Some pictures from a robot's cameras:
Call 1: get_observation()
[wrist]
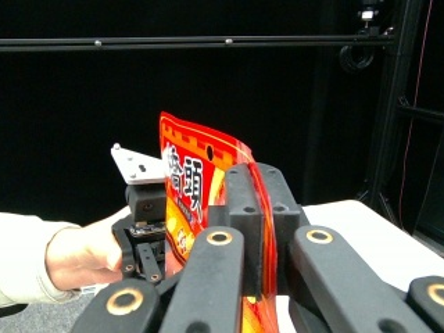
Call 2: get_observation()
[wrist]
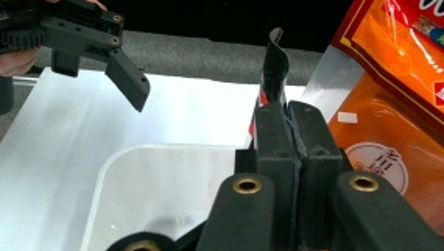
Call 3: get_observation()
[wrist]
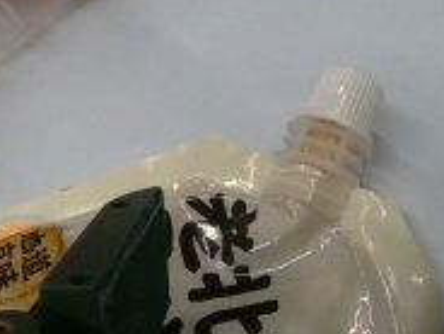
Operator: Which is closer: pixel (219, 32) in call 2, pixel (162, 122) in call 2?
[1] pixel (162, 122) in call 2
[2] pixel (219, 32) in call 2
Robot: [1] pixel (162, 122) in call 2
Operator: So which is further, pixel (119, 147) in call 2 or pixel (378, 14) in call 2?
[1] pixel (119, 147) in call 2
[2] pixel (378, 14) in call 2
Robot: [1] pixel (119, 147) in call 2
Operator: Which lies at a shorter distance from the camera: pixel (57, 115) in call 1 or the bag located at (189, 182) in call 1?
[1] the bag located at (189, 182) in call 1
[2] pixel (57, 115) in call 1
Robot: [1] the bag located at (189, 182) in call 1
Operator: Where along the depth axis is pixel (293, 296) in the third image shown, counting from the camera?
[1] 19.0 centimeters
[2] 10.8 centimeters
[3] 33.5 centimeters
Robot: [2] 10.8 centimeters
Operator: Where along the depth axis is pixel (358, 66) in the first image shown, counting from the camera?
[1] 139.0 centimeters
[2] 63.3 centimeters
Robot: [1] 139.0 centimeters
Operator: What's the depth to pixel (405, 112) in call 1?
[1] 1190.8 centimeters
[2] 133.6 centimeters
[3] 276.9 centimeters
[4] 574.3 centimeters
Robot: [2] 133.6 centimeters
